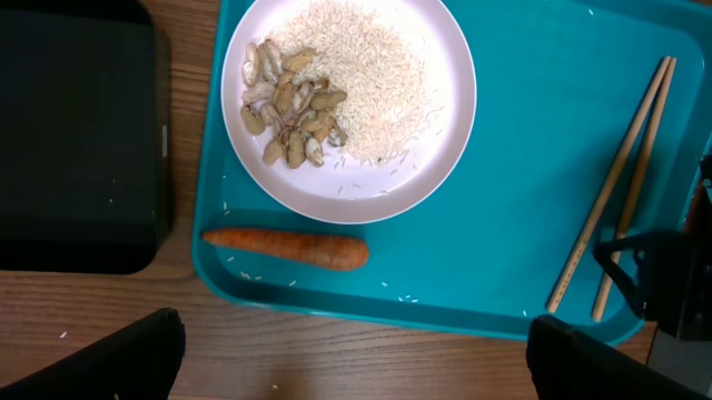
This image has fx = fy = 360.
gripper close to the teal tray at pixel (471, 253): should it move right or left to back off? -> left
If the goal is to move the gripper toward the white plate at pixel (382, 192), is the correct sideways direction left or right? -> right
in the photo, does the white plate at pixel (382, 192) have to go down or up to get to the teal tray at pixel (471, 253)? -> down
